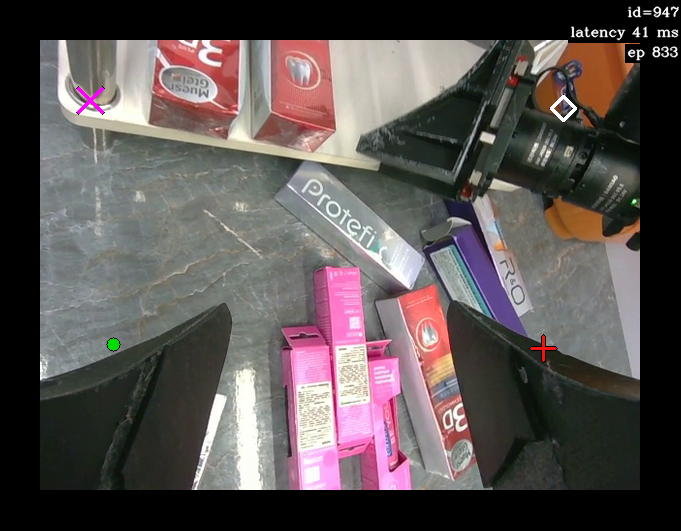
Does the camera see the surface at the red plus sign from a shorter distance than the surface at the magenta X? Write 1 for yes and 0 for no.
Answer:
1
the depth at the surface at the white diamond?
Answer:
23.5 inches.
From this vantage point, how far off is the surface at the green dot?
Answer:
11.3 inches.
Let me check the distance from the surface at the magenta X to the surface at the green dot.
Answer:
6.8 inches.
